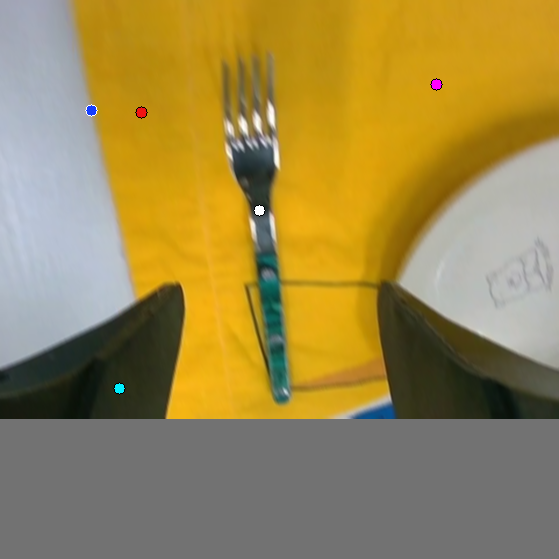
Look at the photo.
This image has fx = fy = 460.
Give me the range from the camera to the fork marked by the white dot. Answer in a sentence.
The fork marked by the white dot is at a depth of 9.1 in.
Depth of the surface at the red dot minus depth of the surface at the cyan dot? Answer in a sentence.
Relative to the surface at the cyan dot, the surface at the red dot is further back by 4.6 in.
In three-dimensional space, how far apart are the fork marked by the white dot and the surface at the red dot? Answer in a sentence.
The real-world distance between the fork marked by the white dot and the surface at the red dot is approximately 2.9 in.
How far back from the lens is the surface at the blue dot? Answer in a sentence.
From the look of it, the surface at the blue dot is 7.9 in from the camera.
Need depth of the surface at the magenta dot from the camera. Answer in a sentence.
The range from the camera to the surface at the magenta dot is 8.9 in.
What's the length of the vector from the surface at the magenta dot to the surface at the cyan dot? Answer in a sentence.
The straight-line distance between the surface at the magenta dot and the surface at the cyan dot is 7.9 in.
